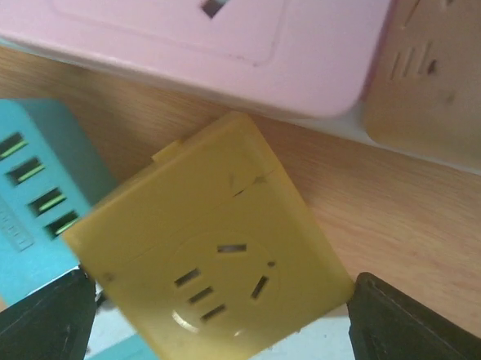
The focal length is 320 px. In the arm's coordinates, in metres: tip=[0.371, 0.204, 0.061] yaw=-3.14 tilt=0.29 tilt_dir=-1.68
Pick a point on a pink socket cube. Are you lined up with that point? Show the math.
Pink socket cube: pixel (284, 49)
Going straight down, the gripper lands at: (221, 289)
Gap right in the image: about 0.008 m
Gap up in the image: about 0.060 m
Image right, in the arm's axes = (cos(yaw), sin(yaw)) = (cos(-3.14), sin(-3.14)) = (-1.000, -0.002)
Image up, in the arm's axes = (-sin(yaw), cos(yaw)) = (0.002, -1.000)
Move = gap right * image right + gap up * image up = 0.008 * (-1.000, -0.002) + 0.060 * (0.002, -1.000) = (-0.008, -0.060) m
Goal = tip + move = (0.371, 0.204) + (-0.008, -0.060) = (0.363, 0.144) m
Length of the move = sqrt((-0.008)^2 + (-0.060)^2) = 0.061 m
Lined up (within 0.02 m)? 0.061 >= 0.02, so no
